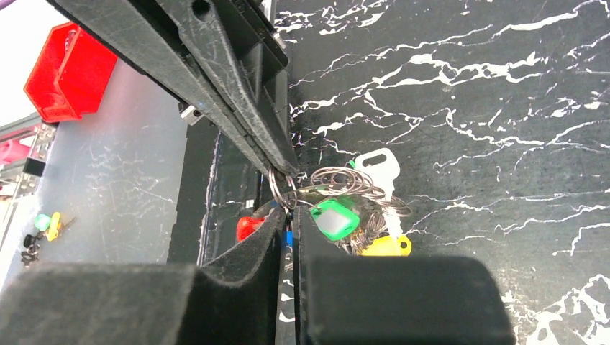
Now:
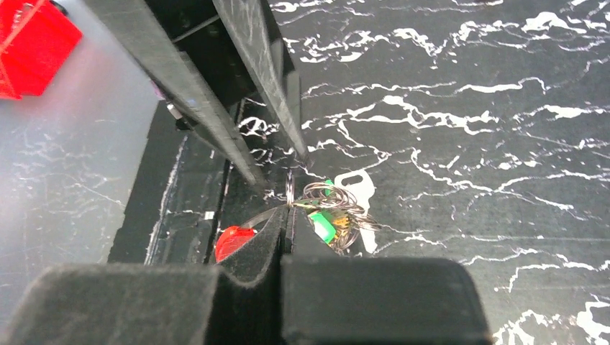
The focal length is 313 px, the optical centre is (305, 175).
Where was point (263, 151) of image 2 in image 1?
[292, 134]
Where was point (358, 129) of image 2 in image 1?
[386, 96]
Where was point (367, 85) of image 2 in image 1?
[391, 47]
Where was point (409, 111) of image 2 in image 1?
[440, 68]
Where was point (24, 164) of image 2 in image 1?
[93, 175]
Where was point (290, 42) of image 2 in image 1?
[307, 16]
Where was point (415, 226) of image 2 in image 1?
[456, 192]
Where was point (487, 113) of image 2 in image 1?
[533, 54]
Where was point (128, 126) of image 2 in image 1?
[169, 129]
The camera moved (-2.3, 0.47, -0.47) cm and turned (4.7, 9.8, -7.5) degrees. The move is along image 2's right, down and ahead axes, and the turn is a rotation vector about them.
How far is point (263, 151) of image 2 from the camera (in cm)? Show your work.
Match in image 1: (292, 134)
Lens distortion: small
Corrected for the turn = (292, 134) rotated by (-4.7, -9.8, 7.5) degrees = (242, 154)
Disparity in x = 242 - 263 = -21 px
Pixels from centre = 242 - 305 = -63 px
Depth = (focal length * move right - pixels from centre * move ahead) / disparity = (313 * (-2.3) - (-63) * (-0.47)) / (-21) = (-719.9 - 29.61) / (-21) = -749.51 / (-21) = 35.7 cm
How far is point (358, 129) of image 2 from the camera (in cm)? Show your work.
Match in image 1: (386, 96)
Lens distortion: small
Corrected for the turn = (386, 96) rotated by (-4.7, -9.8, 7.5) degrees = (338, 132)
Disparity in x = 338 - 358 = -20 px
Pixels from centre = 338 - 305 = 33 px
Depth = (focal length * move right - pixels from centre * move ahead) / disparity = (313 * (-2.3) - 33 * (-0.47)) / (-20) = (-719.9 - (-15.51)) / (-20) = -704.39 / (-20) = 35.2 cm
